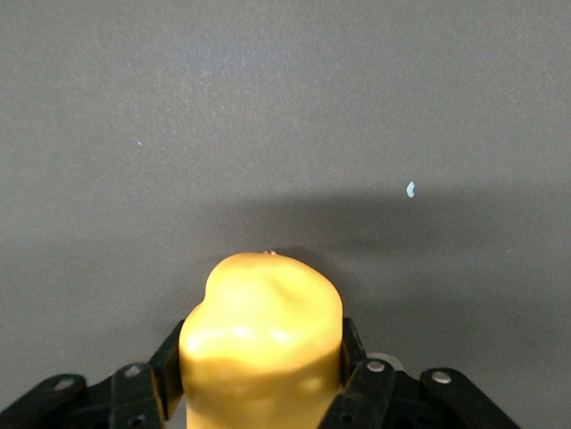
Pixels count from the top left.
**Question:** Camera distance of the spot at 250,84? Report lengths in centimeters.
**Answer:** 15.2 centimetres

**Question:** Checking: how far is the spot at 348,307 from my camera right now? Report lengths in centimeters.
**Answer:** 16.7 centimetres

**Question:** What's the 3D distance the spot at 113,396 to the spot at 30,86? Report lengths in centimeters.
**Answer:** 14.1 centimetres

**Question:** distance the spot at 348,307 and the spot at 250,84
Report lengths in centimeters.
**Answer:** 11.3 centimetres

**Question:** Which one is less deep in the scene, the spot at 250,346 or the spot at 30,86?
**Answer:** the spot at 250,346

